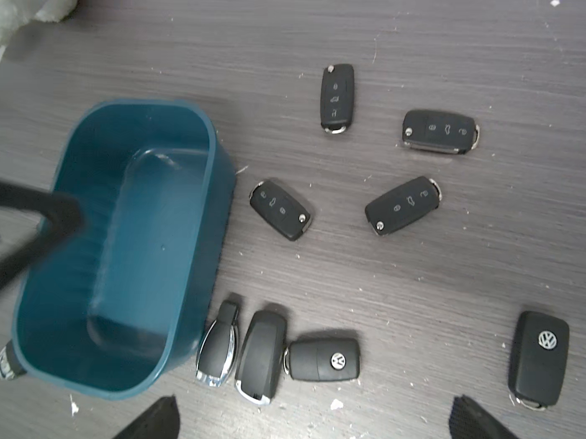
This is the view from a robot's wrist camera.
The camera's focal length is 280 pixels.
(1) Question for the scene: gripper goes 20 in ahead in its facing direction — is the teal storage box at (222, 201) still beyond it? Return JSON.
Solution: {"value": false}
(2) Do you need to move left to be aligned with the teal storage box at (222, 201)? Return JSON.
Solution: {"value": true}
